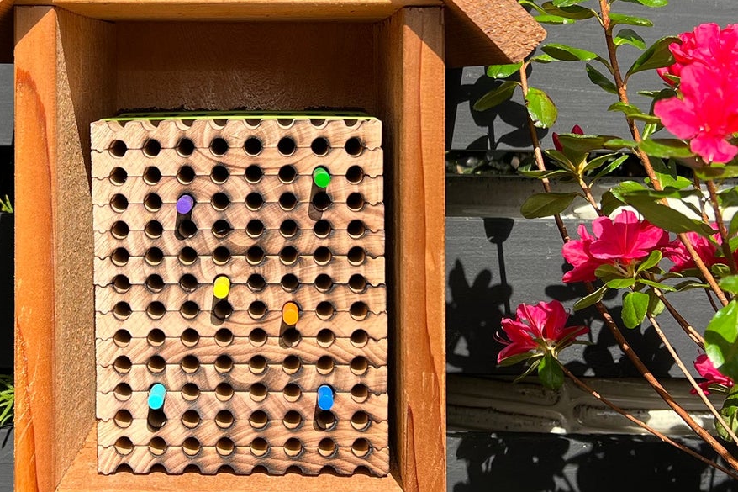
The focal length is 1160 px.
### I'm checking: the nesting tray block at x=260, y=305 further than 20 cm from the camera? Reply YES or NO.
YES.

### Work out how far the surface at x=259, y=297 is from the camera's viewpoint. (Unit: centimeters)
54.0 cm.

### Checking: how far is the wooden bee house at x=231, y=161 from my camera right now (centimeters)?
53.4 cm.

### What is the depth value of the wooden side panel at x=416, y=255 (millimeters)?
520 mm.

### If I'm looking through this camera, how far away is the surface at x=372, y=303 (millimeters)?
536 mm.

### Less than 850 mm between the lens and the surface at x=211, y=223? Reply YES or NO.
YES.

